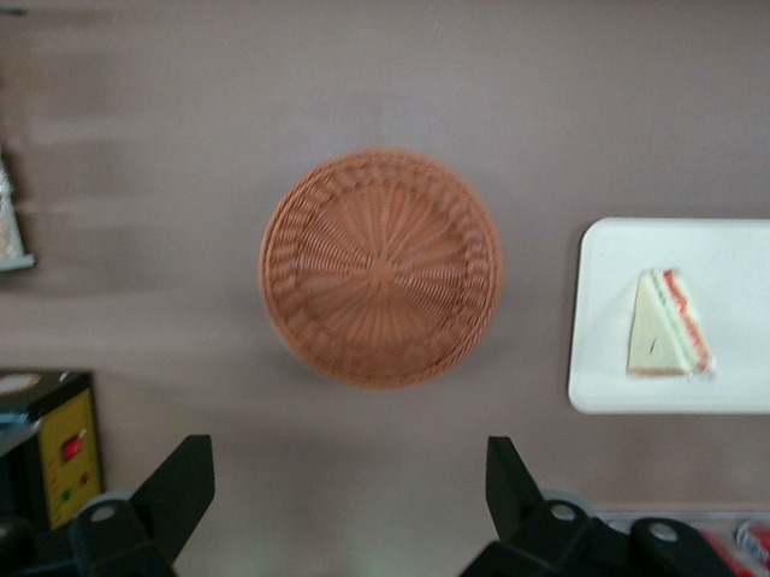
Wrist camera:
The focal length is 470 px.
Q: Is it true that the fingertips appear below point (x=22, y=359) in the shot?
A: Yes.
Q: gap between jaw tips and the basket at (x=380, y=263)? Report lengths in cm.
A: 44.2 centimetres.
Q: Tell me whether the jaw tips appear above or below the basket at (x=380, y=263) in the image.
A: Below.
